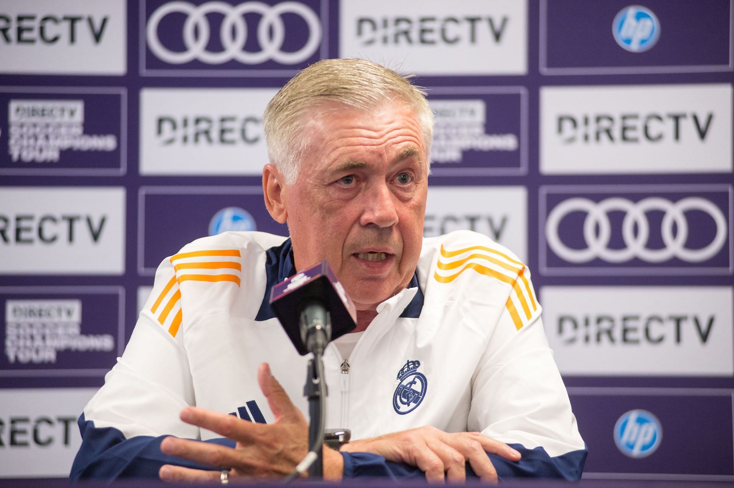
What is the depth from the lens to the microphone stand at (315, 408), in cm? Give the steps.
Edges: (315, 353), (315, 478)
Real size parallel to the image plane ≈ 12.2 cm
Size in the image = 478 - 353 = 125 px
Focal length ≈ 3090 px
Distance from the camera = focal length · real size / size in the image = 3090 · 12.2 / 125 = 301.6 cm
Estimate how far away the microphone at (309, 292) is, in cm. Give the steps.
Edges: (295, 274), (331, 340)
Real size parallel to the image plane ≈ 8.1 cm
Size in the image = √((331 - 295)² + (340 - 274)²) = 75 px
Distance from the camera = focal length · real size / size in the image = 3090 · 8.1 / 75 = 333.7 cm
